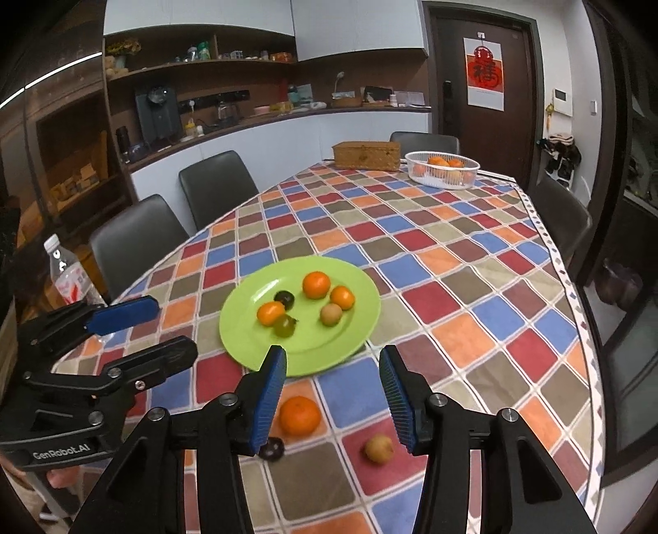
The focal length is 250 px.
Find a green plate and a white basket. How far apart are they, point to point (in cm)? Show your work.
Green plate: at (316, 347), depth: about 29.2 cm
White basket: at (423, 173), depth: about 70.8 cm
Gap across the image: about 51.9 cm
Depth gap = 70.8 - 29.2 = 41.6 cm
Straight-line distance = sqrt(gap across the image^2 + depth gap^2) = sqrt(51.9^2 + 41.6^2) = 66.5 cm
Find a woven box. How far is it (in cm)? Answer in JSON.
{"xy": [350, 154], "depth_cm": 89.0}
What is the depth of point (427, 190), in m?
0.691
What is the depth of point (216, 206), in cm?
105.9
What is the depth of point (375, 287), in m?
0.345
